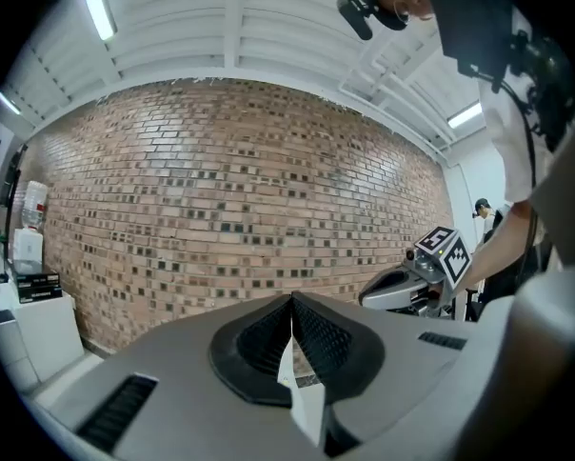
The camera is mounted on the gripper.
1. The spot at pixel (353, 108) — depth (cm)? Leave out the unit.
118.5
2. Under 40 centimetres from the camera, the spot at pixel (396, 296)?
Yes.
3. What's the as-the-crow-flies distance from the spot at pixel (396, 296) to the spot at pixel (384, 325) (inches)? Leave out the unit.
7.0
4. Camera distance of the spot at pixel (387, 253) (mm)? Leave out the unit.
1045
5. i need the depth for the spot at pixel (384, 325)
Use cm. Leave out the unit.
5.1
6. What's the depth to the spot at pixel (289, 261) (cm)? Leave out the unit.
84.2
